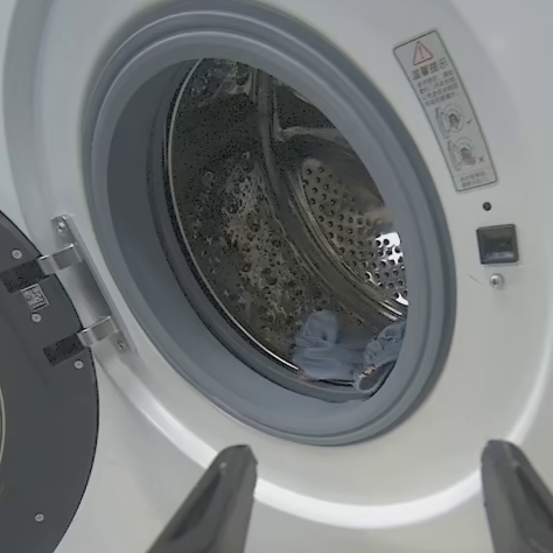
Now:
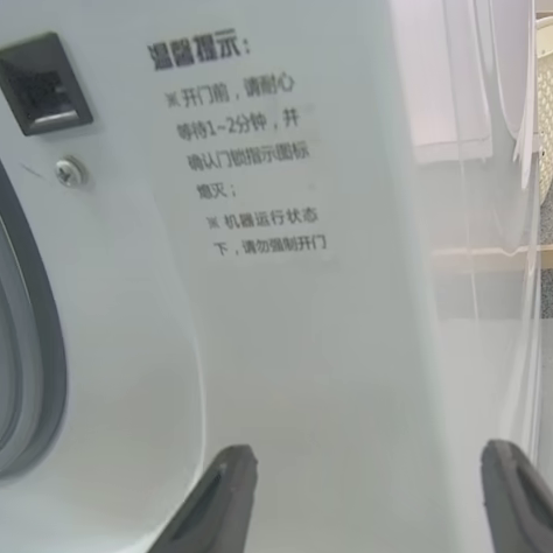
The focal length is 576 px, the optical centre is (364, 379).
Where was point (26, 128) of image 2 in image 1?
[482, 260]
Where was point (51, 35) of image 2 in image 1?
[511, 225]
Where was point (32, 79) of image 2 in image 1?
[491, 240]
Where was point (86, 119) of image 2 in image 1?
[515, 260]
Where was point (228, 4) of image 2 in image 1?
out of view
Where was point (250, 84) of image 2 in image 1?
out of view
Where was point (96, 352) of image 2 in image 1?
[468, 368]
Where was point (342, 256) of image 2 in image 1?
out of view
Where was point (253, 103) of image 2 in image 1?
out of view
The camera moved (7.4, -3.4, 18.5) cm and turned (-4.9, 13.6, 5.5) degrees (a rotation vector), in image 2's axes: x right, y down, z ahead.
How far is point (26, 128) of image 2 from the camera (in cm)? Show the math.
Match in image 1: (482, 260)
Lens distortion: small
Without the rotation = (482, 260) rotated by (4.9, -13.6, -5.5) degrees = (331, 206)
Disparity in x = 331 - 26 = 305 px
Pixels from centre = 331 - 364 = -33 px
Depth = (focal length * move right - pixels from centre * move ahead) / disparity = (576 * 7.4 - (-33) * 18.5) / 305 = (4262.4 - (-610.5)) / 305 = 4872.9 / 305 = 16.0 cm
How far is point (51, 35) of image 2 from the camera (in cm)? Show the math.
Match in image 1: (511, 225)
Lens distortion: too large to triangulate
Depth by eye: about 14.0 cm
